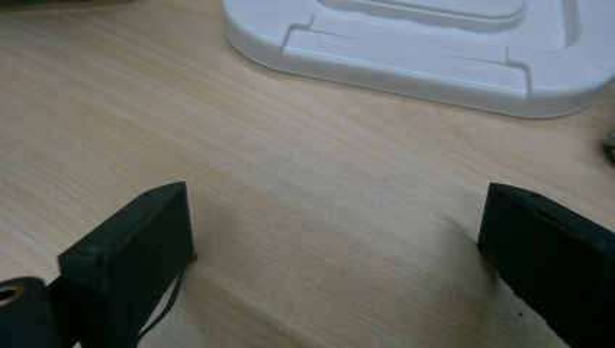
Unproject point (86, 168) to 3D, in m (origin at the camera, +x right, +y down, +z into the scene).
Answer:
(-0.079, -0.002, 0.112)

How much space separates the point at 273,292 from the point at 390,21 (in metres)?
0.121

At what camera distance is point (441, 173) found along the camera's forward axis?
0.110m

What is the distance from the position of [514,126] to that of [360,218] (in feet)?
0.234

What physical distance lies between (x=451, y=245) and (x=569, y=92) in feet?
0.242

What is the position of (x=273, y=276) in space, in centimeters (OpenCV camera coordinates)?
(-1.0, 3.1, 9.4)

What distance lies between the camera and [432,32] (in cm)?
13.5

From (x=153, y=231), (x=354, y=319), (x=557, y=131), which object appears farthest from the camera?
(x=557, y=131)

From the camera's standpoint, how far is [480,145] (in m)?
0.115

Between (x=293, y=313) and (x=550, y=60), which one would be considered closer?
(x=293, y=313)

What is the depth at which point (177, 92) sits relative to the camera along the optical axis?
0.128 meters

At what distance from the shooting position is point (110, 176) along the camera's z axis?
110 mm

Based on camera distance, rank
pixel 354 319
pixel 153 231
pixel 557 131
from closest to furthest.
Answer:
pixel 153 231
pixel 354 319
pixel 557 131

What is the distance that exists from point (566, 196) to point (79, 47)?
0.669 feet

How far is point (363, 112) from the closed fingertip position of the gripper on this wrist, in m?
0.035

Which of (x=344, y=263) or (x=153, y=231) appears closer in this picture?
(x=153, y=231)

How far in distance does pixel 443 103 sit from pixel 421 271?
68 millimetres

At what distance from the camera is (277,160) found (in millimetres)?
113

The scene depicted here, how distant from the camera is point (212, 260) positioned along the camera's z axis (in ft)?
0.316

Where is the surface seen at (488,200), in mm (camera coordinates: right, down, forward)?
(47, 7, 82)

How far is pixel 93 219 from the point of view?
0.103 m

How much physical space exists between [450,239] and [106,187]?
0.116m

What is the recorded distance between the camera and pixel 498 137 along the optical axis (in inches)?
4.60

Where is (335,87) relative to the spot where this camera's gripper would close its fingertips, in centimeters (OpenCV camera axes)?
(0.3, -4.2, 1.6)

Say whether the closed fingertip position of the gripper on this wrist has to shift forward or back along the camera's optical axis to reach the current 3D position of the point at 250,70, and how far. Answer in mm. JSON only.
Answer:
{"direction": "forward", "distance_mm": 21}

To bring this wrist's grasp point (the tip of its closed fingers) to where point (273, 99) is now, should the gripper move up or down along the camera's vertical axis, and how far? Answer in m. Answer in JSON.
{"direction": "up", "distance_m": 0.036}

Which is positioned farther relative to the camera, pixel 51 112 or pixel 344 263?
pixel 51 112
